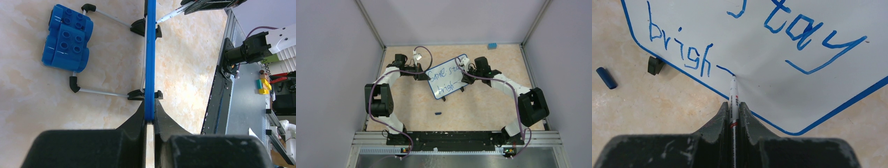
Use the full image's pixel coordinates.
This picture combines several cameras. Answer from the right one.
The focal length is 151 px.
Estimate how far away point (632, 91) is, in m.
0.27
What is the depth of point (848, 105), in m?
0.15
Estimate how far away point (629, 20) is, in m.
0.21
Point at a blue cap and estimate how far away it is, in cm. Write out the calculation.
Location: (606, 77)
Endpoints: (599, 67), (614, 88)
Size in pixels = sqrt((614 - 599)**2 + (88 - 67)**2) = 26 px
Actual size ~ 4.4 cm
Distance from the camera = focal length * actual size / size in pixels = 151 * 4.4 / 26 = 25.6 cm
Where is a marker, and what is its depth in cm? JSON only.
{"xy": [733, 93], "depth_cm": 16.0}
